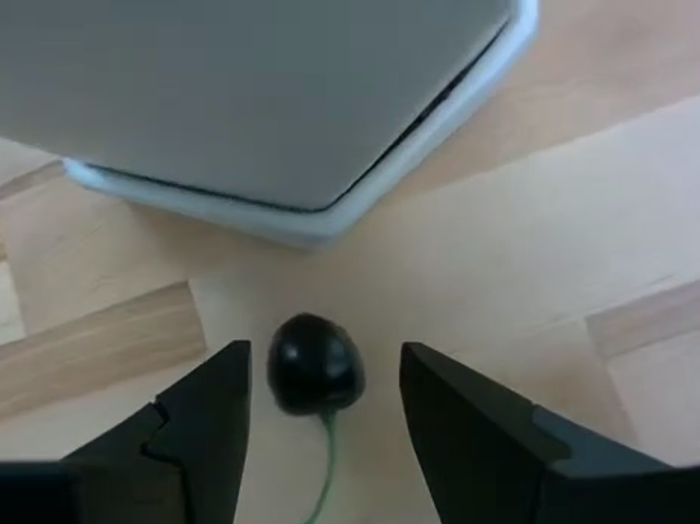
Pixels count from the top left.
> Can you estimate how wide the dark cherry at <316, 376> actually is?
roughly 24 millimetres
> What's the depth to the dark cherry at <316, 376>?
roughly 121 millimetres
